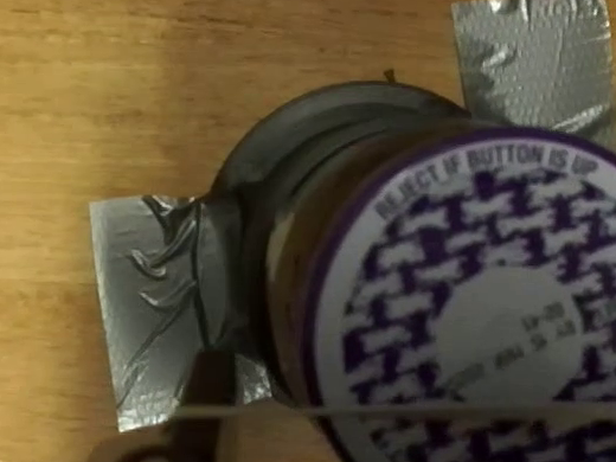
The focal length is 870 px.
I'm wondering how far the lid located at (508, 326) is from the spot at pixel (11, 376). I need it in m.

That's roughly 0.179m.

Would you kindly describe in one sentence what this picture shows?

A jar with a purple and white patterned lid stands at a dark round holder, which is held to a wood-grain surface with strips of silvery tape.

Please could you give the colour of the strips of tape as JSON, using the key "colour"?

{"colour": "silver"}

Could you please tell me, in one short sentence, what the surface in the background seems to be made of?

It seems to be made of wood.

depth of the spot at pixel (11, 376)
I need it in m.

Roughly 0.262m from the viewpoint.

